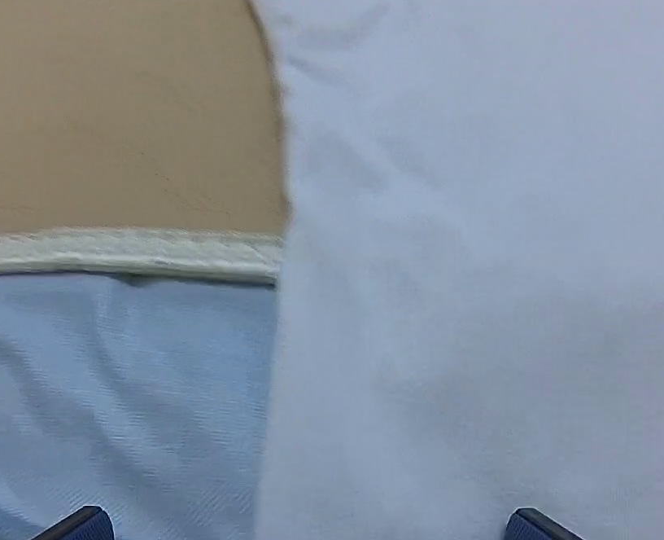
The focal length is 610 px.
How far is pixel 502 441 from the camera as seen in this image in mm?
157

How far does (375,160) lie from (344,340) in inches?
2.51

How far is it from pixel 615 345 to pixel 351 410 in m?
0.081

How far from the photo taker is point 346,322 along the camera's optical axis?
0.175 meters

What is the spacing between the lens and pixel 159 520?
0.154 m

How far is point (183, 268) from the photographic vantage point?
188 mm

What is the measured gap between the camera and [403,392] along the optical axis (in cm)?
16.5

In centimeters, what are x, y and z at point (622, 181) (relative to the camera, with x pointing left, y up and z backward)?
(-9.7, 3.4, -18.6)

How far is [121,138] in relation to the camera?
0.220 meters

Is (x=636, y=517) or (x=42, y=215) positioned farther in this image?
(x=42, y=215)

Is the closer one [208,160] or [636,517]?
[636,517]

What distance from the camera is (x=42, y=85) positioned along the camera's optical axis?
0.248 meters

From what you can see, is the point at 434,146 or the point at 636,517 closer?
the point at 636,517

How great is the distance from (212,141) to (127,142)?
0.116 feet

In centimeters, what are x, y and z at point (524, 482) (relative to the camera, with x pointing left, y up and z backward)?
(-5.4, -5.6, -15.1)

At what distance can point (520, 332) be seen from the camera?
0.553 ft

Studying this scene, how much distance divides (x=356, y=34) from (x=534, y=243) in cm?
11.4

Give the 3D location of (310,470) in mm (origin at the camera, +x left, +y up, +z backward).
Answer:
(6, -54, -157)

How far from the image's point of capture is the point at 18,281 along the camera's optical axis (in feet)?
0.645

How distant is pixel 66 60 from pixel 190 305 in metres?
0.156

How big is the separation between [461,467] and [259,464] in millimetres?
56
